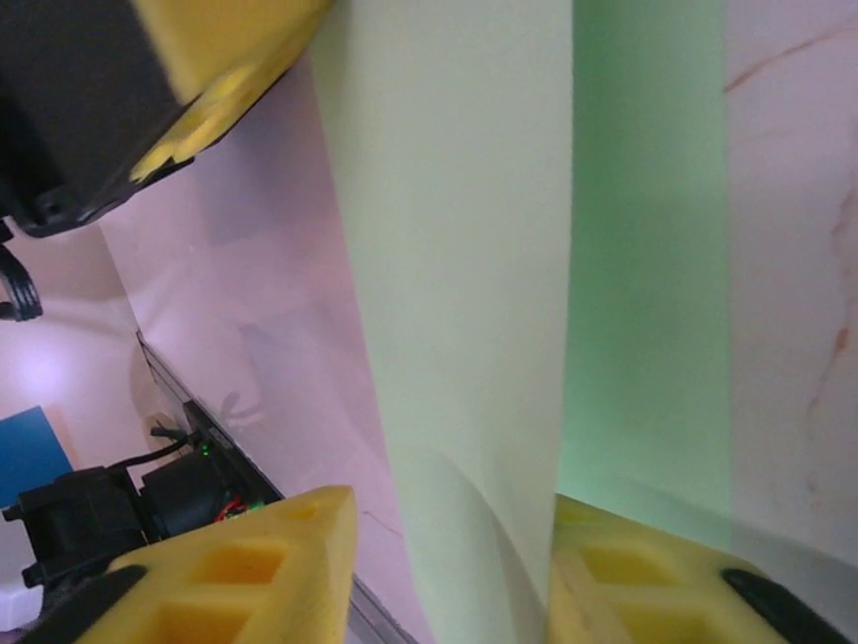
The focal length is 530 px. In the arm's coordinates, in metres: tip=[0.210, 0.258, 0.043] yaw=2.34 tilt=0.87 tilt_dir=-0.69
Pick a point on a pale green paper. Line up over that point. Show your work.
Pale green paper: pixel (648, 388)
Spot straight below the gripper: (540, 436)
Gap right in the picture: about 0.017 m
Gap up in the picture: about 0.021 m
Picture right, in the arm's axes = (cos(yaw), sin(yaw)) = (cos(2.34), sin(2.34)) = (-0.696, 0.718)
Picture up, in the arm's axes = (-sin(yaw), cos(yaw)) = (-0.718, -0.696)
Move = gap right * picture right + gap up * picture up = 0.017 * (-0.696, 0.718) + 0.021 * (-0.718, -0.696) = (-0.027, -0.002) m
Target = tip + move = (0.210, 0.258) + (-0.027, -0.002) = (0.183, 0.256) m
Length of the move = sqrt((-0.027)^2 + (-0.002)^2) = 0.027 m
Lined up to begin with (within 0.02 m)? 0.027 >= 0.02, so no
